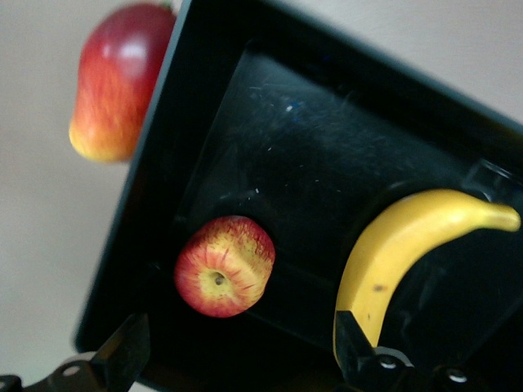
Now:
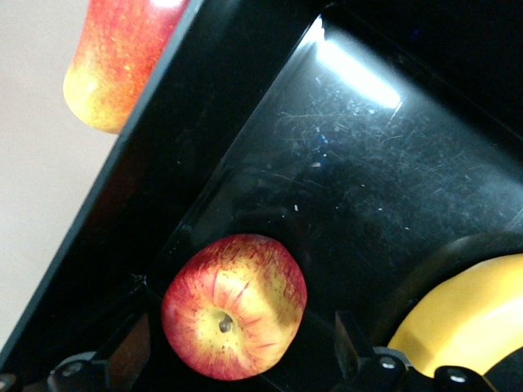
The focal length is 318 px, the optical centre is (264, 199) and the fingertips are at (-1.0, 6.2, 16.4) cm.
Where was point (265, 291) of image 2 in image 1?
[240, 252]
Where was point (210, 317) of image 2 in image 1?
[208, 277]
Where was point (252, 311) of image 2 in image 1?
[234, 266]
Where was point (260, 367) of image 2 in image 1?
[248, 303]
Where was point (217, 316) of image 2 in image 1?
[213, 275]
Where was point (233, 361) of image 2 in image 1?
[229, 302]
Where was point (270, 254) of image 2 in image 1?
[241, 227]
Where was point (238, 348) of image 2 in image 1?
[230, 293]
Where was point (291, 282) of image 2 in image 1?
[260, 244]
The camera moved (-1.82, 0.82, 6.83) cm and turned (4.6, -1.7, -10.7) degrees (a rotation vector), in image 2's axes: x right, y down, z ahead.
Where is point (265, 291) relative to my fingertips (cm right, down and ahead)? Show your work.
In image 1: (240, 252)
Lens distortion: small
Corrected for the turn = (240, 252) rotated by (-4.6, 1.7, 10.7) degrees = (237, 274)
Disparity in x = 237 - 265 = -28 px
Pixels from centre = 237 - 264 = -27 px
Depth = (focal length · move right - pixels from centre · move ahead) / disparity = (318 · (-1.82) - (-27) · 6.83) / (-28) = (-578.76 - (-184.41)) / (-28) = -394.35 / (-28) = 14.1 cm
Right of the camera = (x - centre x) · depth / focal length = (265 - 264) · 14.1 / 318 = 0.0 cm
Down from the camera = (y - centre y) · depth / focal length = (291 - 199) · 14.1 / 318 = 4.1 cm
From the fingertips = (right, down, depth) - fingertips = (0.0, 4.1, 14.1) - (-1.0, 6.2, 16.4) = (1.0, -2.1, -2.3) cm
Would the fingertips close on that exact spot? no
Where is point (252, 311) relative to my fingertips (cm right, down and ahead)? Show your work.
In image 1: (234, 266)
Lens distortion: small
Corrected for the turn = (234, 266) rotated by (-4.6, 1.7, 10.7) degrees = (228, 287)
Disparity in x = 228 - 252 = -24 px
Pixels from centre = 228 - 264 = -36 px
Depth = (focal length · move right - pixels from centre · move ahead) / disparity = (318 · (-1.82) - (-36) · 6.83) / (-24) = (-578.76 - (-245.88)) / (-24) = -332.88 / (-24) = 13.9 cm
Right of the camera = (x - centre x) · depth / focal length = (252 - 264) · 13.9 / 318 = -0.5 cm
Down from the camera = (y - centre y) · depth / focal length = (311 - 199) · 13.9 / 318 = 4.9 cm
From the fingertips = (right, down, depth) - fingertips = (-0.5, 4.9, 13.9) - (-1.0, 6.2, 16.4) = (0.5, -1.3, -2.5) cm
Would the fingertips close on that exact spot? maybe
